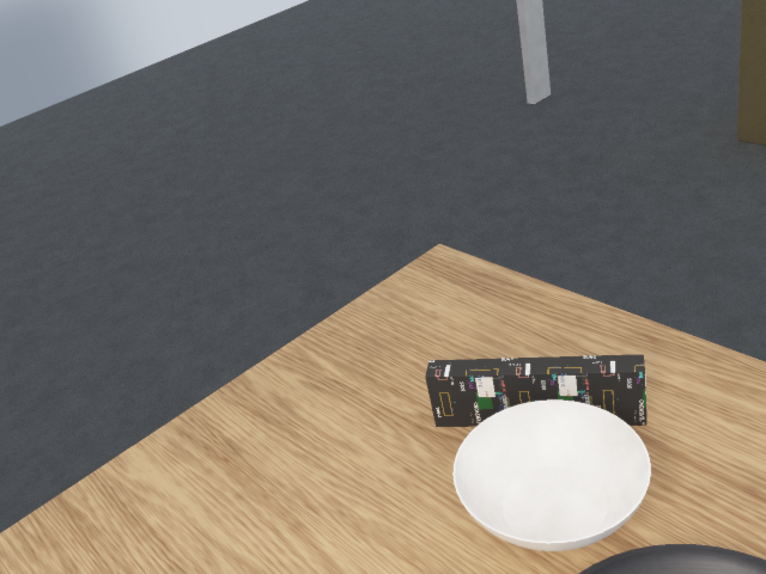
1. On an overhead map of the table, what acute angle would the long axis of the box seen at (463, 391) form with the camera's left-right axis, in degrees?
approximately 11 degrees
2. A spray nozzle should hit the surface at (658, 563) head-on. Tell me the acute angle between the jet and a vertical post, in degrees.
approximately 41 degrees
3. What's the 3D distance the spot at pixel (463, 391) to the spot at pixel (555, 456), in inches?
approximately 3 inches
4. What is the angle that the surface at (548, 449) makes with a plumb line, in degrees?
approximately 44 degrees
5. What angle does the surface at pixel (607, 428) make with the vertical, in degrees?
approximately 28 degrees
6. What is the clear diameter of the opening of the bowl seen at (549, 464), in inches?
approximately 5 inches
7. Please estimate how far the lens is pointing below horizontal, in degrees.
approximately 32 degrees
